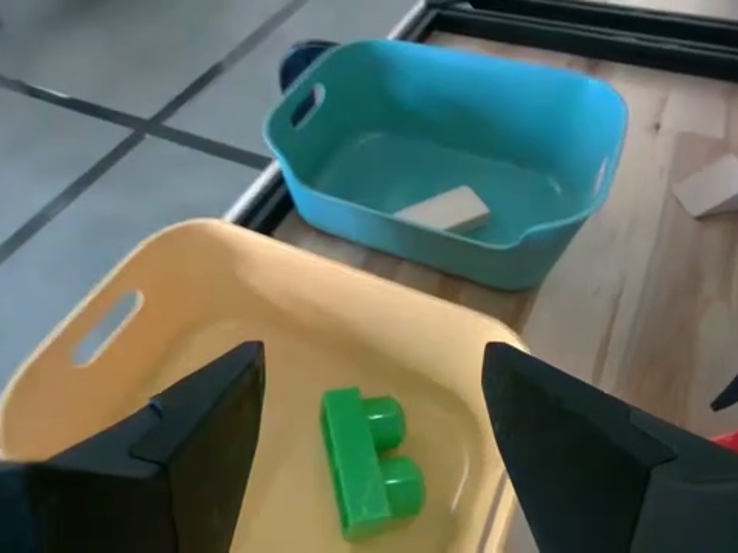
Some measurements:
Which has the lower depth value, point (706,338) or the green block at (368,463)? the green block at (368,463)
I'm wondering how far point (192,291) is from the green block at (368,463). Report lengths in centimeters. 14.1 centimeters
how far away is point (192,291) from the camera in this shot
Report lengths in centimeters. 28.5 centimeters
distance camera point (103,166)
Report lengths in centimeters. 168.7 centimeters
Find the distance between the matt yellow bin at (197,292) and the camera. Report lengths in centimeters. 28.8 centimeters
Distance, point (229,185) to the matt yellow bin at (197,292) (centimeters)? 138.6 centimeters
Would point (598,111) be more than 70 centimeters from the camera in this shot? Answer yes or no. no
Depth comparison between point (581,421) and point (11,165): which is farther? point (11,165)
